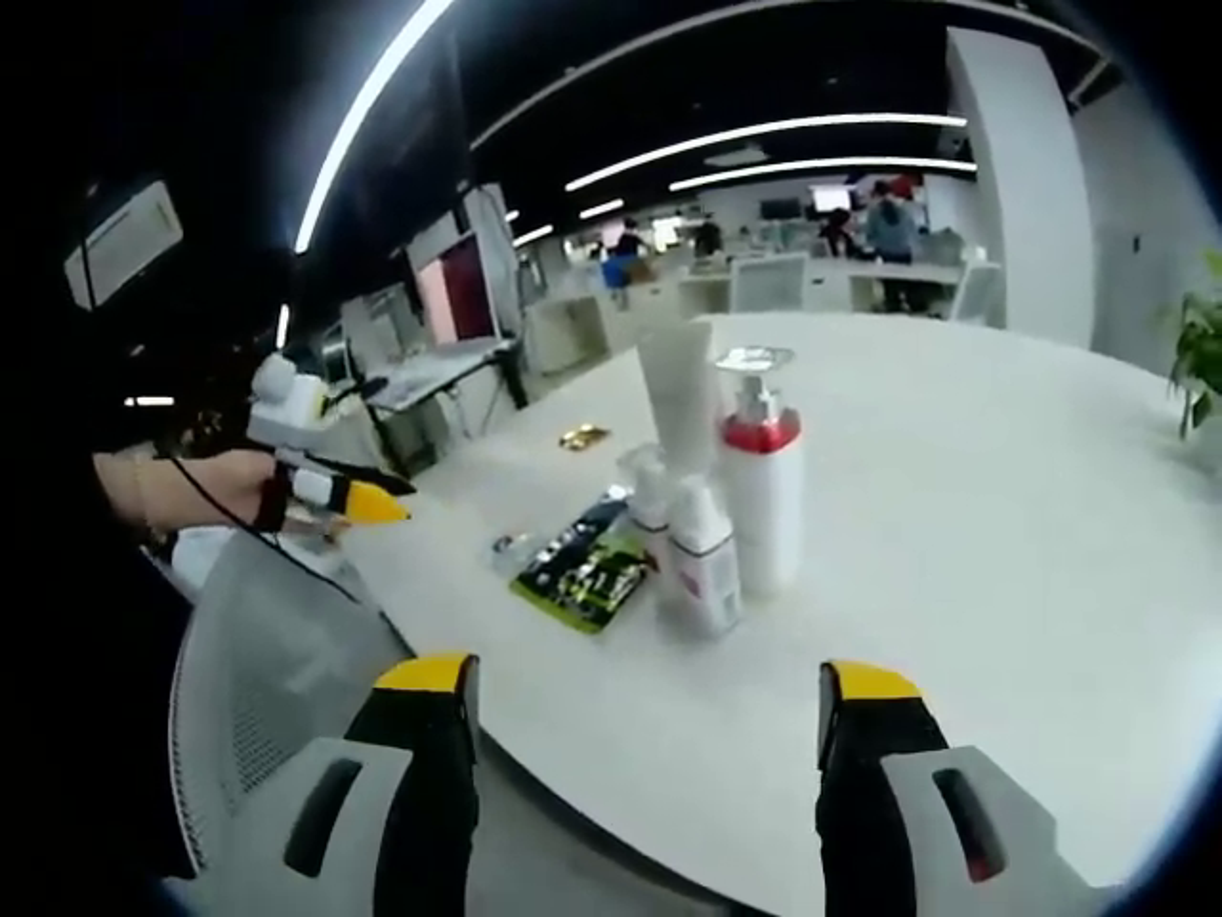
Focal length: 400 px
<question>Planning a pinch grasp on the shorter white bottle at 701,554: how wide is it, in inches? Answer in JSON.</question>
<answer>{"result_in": 1.4}</answer>
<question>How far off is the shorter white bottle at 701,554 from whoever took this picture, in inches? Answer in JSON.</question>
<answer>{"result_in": 8.1}</answer>
